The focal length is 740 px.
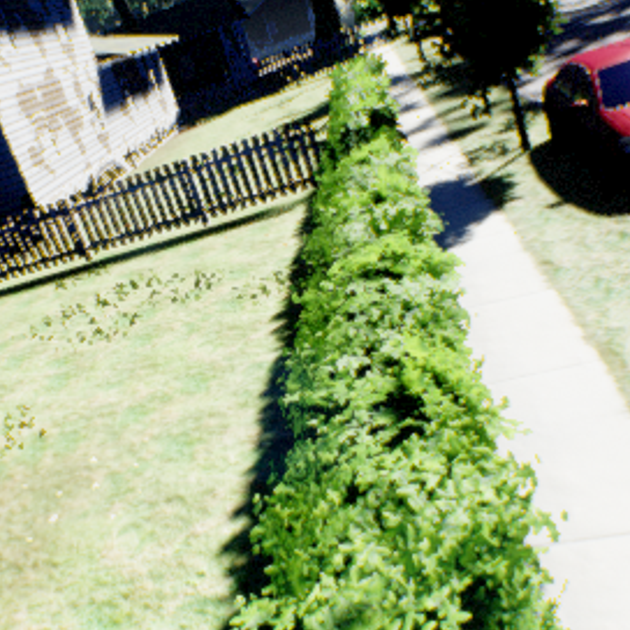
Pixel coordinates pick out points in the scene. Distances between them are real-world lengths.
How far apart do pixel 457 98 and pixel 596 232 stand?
12649 millimetres

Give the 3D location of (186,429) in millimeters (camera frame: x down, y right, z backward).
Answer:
(1300, -1504, -8291)

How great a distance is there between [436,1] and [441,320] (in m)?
9.93

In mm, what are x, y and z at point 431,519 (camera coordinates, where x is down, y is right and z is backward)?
(832, 447, -3129)

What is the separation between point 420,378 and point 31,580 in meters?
4.42

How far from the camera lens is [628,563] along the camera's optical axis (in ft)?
16.2

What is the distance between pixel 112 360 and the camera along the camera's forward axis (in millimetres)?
10971

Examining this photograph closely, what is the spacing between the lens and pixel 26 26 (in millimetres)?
23634

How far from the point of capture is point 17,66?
73.1ft

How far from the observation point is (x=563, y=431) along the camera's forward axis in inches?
249

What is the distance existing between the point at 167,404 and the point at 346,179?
3628mm

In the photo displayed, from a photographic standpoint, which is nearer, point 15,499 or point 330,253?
point 330,253

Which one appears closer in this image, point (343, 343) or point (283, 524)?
point (283, 524)

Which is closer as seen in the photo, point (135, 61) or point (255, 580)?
point (255, 580)

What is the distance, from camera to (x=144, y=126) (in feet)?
110

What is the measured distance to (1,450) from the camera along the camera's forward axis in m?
8.98

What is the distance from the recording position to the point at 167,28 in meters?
45.9

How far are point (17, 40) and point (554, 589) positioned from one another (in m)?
23.5

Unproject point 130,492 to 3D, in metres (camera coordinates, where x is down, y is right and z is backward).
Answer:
(1.81, -1.92, -7.40)

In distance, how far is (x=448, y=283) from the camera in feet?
17.4

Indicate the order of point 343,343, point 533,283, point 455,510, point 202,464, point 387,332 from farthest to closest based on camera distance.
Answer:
point 533,283, point 202,464, point 343,343, point 387,332, point 455,510

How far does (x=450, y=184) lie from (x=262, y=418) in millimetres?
7340

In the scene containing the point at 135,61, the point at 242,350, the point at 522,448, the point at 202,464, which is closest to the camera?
the point at 522,448
